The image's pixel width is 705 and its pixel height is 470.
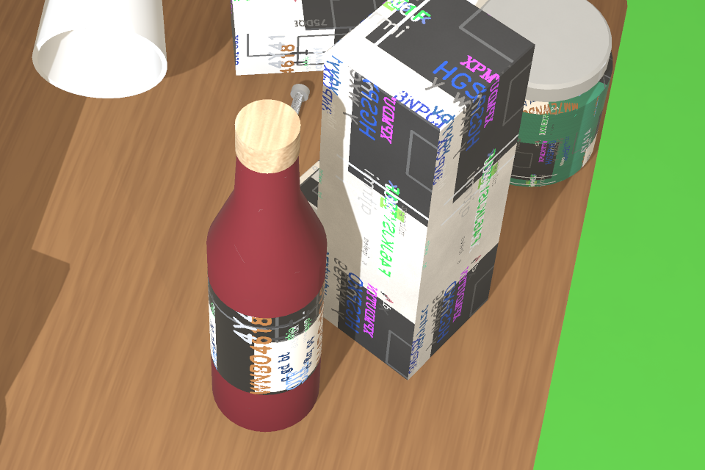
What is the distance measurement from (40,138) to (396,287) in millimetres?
275

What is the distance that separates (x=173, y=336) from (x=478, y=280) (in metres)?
0.176

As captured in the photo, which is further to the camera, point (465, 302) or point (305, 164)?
point (305, 164)

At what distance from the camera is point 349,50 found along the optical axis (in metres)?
0.871

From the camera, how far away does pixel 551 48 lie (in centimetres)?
105.1

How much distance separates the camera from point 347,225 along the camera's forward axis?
96.2cm

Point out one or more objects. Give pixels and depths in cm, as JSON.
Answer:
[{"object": "bottle", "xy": [266, 279], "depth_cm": 88.8}, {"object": "box", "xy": [416, 171], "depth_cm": 88.1}]

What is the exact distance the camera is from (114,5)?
1.016m

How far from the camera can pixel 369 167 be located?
909 millimetres

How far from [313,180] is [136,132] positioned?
6.14 inches

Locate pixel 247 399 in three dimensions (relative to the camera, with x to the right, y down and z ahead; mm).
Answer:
(-56, 88, 979)

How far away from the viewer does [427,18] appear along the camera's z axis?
88.5 cm

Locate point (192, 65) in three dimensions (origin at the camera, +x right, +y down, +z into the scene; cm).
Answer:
(-10.1, -10.7, 115.6)

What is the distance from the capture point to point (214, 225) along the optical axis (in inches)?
35.45

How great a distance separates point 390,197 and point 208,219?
0.663 feet

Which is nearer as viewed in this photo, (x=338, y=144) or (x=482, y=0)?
(x=338, y=144)

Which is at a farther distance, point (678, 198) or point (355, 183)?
point (678, 198)

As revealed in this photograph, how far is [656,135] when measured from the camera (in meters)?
2.068
